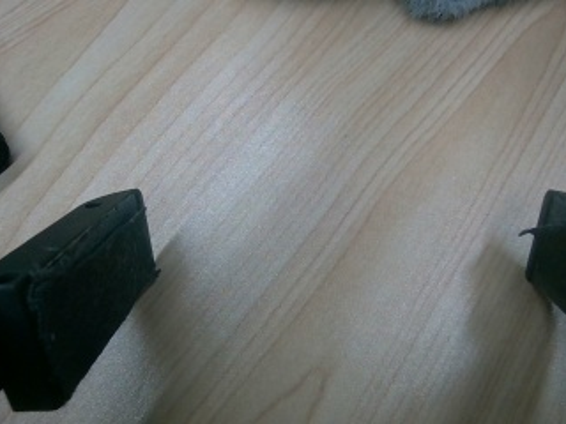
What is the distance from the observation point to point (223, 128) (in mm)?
112

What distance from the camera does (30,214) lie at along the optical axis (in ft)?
0.347

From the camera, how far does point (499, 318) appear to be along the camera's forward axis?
0.286ft

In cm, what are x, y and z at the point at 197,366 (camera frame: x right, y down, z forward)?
(-1.9, 3.5, 8.8)

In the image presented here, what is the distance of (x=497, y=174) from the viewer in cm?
10.1

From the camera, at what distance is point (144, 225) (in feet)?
0.270

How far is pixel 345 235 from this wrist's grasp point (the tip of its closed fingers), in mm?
14

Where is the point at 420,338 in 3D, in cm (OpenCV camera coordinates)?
(3.2, 2.9, 8.7)

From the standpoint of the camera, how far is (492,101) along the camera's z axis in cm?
11.0

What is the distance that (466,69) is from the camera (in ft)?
0.379

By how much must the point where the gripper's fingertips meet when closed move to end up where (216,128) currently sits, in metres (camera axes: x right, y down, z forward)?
(-0.038, -0.026, 0.002)

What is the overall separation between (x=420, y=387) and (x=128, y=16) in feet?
0.465

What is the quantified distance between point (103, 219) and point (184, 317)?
3.3cm

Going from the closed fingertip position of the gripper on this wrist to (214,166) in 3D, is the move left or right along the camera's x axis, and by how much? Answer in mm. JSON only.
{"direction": "left", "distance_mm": 37}

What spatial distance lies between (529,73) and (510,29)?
0.74 inches

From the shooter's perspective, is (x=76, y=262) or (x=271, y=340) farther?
(x=271, y=340)

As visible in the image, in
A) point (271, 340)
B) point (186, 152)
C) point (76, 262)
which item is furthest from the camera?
point (186, 152)

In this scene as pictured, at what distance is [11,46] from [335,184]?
0.114m

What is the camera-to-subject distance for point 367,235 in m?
0.097

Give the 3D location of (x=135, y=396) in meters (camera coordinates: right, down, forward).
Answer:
(-0.032, 0.041, 0.087)

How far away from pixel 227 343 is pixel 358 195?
4.9 centimetres

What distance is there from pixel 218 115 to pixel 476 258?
0.267 ft

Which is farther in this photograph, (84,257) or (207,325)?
(207,325)

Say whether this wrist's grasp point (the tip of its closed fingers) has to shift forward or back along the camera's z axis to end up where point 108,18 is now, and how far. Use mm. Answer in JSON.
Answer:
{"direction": "forward", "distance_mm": 22}

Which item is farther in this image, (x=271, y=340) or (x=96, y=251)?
(x=271, y=340)

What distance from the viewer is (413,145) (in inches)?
4.19

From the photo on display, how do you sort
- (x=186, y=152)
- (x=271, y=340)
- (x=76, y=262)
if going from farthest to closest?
(x=186, y=152) > (x=271, y=340) > (x=76, y=262)
